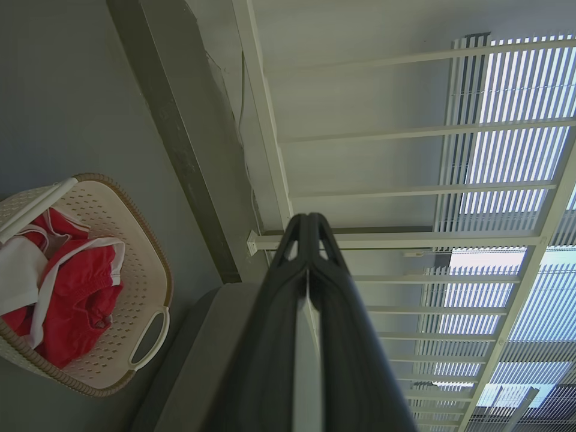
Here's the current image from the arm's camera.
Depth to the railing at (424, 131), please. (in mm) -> 786 mm
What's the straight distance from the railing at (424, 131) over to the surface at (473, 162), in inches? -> 8.5 in
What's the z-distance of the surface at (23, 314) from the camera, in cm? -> 38.1 cm
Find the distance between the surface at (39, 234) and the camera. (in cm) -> 42.0 cm
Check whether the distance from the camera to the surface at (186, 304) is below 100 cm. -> yes
